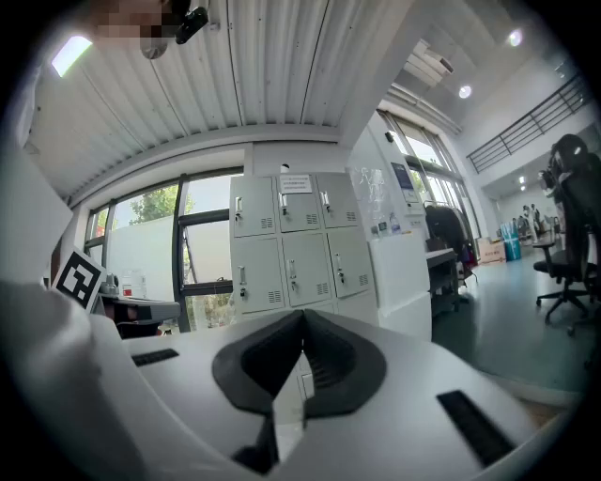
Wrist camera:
(1) How far does point (225, 129) sit from point (283, 271)? Measure in mm. Tell me briefly.
Solution: It's about 1834 mm.
(2) In this photo, does point (224, 159) lie less than 4000 mm from the point the shot was taken from?
Solution: yes
(3) Camera distance of point (235, 147)? Measure in mm. Tell me briefly.
Solution: I'd say 1437 mm.
(4) Of point (283, 271) and point (225, 129), which has the smaller depth? Tell me briefly.
Solution: Point (283, 271), it seems.
(5) Estimate, in the real 3D scene, the distance from point (409, 257) to point (224, 159). Measure in mm. Tell me briefly.
Solution: I get 2223 mm.
(6) What's the spatial distance between point (305, 198) and point (235, 147)? Measure in mm. Tell me briefly.
Solution: I get 1274 mm.
(7) What depth does the camera see point (305, 198) at? Measure in mm. Tell me briefly.
Solution: Point (305, 198) sits about 945 mm away.
(8) What's the z-distance of point (409, 257) from the camera? Measure in mm. Tell me briefly.
Solution: Depth: 929 mm.
